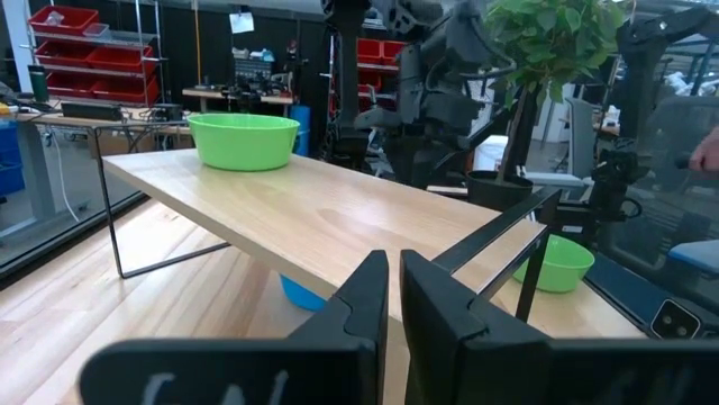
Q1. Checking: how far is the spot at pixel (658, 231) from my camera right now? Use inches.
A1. 48.8in

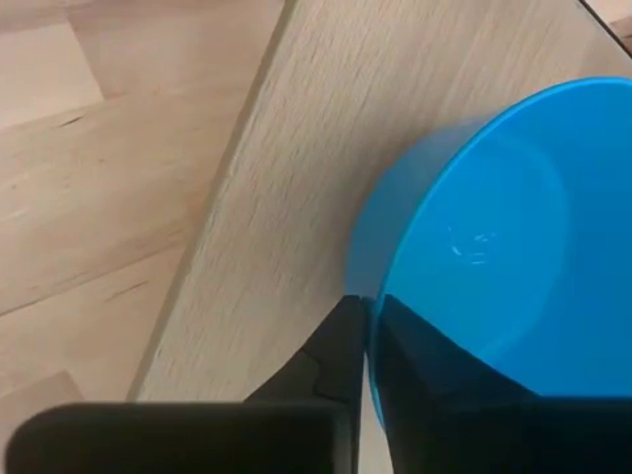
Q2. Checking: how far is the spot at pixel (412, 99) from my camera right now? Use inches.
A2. 5.6in

